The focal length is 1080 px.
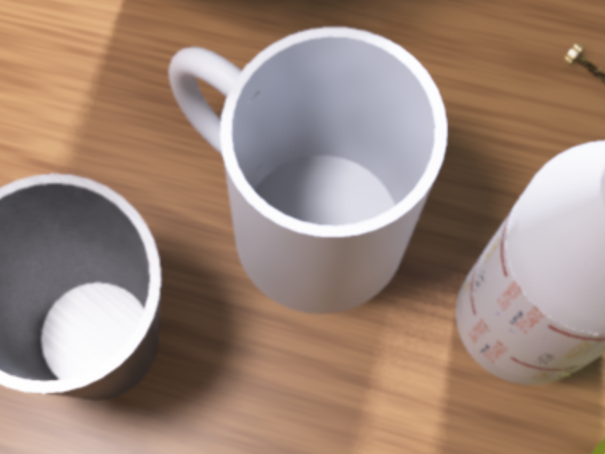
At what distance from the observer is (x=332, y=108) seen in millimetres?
410

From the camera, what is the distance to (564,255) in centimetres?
31.5

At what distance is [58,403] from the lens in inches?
16.87

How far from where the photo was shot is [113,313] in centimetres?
43.6

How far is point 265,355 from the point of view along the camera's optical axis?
436 mm

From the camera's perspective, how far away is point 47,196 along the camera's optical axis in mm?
361

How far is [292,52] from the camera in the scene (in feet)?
1.179

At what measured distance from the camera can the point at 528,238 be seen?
12.84 inches

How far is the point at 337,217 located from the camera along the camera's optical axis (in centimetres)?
45.0

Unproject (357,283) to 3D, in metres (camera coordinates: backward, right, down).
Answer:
(-0.401, 0.020, 0.021)
